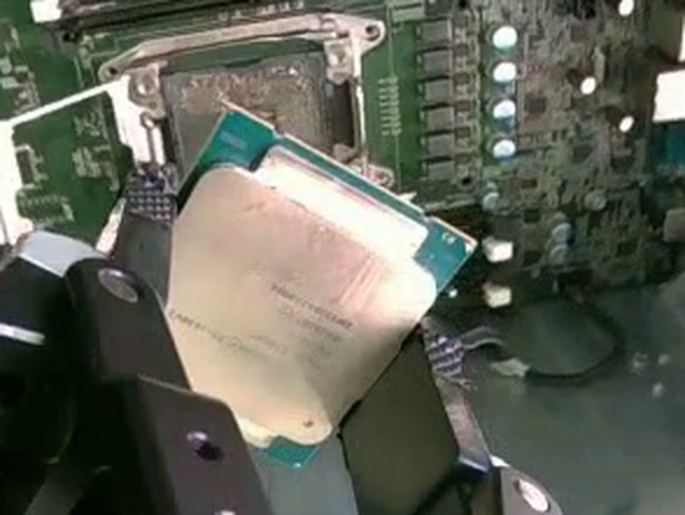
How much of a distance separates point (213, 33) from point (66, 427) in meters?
0.251

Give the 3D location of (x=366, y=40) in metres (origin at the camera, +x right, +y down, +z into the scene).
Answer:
(0.007, -0.076, 0.342)

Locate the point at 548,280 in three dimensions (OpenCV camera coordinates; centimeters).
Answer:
(8.3, 1.1, 39.6)

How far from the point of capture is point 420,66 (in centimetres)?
34.9

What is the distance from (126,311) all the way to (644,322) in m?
0.302

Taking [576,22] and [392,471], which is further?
[576,22]

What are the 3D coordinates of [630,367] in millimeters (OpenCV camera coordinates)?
(104, 41, 353)

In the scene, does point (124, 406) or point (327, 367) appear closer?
point (124, 406)

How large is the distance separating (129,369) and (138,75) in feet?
0.840

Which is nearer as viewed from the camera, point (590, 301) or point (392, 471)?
point (392, 471)

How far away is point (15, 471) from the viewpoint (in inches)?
4.04

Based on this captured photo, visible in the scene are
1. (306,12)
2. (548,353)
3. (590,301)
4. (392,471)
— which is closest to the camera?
(392,471)

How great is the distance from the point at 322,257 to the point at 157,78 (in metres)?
0.209

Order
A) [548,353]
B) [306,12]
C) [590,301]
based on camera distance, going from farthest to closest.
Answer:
[590,301], [548,353], [306,12]

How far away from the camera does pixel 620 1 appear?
342 mm

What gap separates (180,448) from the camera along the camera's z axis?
81mm

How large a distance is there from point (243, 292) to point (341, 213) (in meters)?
0.019

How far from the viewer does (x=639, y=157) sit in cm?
37.6

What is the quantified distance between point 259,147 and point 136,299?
0.038 meters

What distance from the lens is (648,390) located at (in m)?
0.340

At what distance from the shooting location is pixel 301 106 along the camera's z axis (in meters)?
0.349

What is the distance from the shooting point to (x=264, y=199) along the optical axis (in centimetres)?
13.8

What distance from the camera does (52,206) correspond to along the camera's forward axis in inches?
14.06
